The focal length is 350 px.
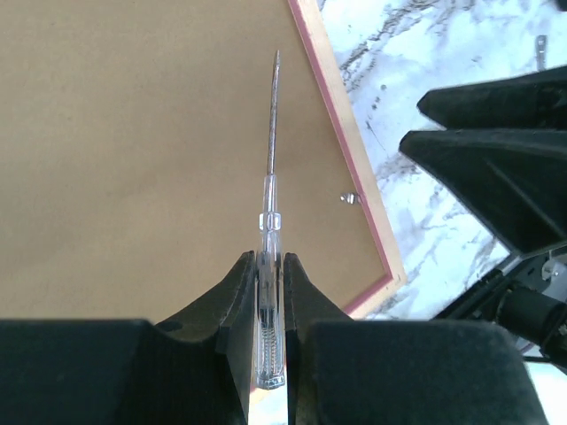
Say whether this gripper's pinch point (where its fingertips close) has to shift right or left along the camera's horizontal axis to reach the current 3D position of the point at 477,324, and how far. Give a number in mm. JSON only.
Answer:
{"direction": "right", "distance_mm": 26}

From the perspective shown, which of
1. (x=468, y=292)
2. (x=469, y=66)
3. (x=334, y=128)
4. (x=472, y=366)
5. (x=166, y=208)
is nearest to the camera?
(x=472, y=366)

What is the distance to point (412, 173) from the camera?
342 millimetres

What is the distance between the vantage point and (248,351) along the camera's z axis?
111 mm

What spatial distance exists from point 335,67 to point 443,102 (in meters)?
0.102

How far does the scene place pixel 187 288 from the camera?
0.830ft

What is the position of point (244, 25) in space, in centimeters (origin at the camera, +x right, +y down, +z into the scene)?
(-2.8, -12.7, 22.8)

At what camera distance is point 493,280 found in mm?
450

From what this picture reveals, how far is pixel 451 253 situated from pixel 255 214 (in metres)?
0.258

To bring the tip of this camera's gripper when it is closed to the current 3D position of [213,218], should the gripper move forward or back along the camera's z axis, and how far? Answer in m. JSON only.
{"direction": "forward", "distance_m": 0.101}

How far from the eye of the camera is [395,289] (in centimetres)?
34.0

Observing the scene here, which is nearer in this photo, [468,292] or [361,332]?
[361,332]

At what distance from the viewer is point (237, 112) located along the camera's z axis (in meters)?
0.240

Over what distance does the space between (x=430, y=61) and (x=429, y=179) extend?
0.112 m

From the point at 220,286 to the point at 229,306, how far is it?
17 millimetres

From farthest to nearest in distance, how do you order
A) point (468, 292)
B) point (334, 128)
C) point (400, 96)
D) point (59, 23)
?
point (468, 292) → point (400, 96) → point (334, 128) → point (59, 23)

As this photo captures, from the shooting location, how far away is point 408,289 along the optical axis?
1.248ft

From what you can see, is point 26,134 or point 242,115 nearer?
point 26,134

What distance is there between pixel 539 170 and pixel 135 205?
0.715 ft

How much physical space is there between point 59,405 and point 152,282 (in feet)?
0.739

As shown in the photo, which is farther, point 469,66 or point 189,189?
point 469,66

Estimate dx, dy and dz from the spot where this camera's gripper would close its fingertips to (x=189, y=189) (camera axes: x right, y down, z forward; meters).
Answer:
(-0.060, -0.037, 0.088)

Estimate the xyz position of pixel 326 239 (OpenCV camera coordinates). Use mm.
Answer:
(34, 20, 301)

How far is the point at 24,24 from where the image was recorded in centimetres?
17.8

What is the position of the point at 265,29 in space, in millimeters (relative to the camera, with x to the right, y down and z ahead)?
(-14, -128, 235)

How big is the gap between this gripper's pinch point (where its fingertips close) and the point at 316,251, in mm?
154

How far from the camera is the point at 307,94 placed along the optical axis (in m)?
0.261
